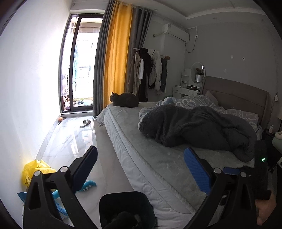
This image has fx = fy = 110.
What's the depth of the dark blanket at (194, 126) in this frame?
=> 53 centimeters
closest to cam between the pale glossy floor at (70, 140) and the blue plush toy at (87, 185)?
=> the blue plush toy
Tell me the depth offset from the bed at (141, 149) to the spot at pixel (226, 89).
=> 105 centimeters
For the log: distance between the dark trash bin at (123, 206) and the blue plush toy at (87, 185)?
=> 38 centimeters
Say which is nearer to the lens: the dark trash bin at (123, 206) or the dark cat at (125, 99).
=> the dark trash bin
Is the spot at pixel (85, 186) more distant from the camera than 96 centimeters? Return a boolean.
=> false
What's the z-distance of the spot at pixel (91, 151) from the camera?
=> 10 centimeters
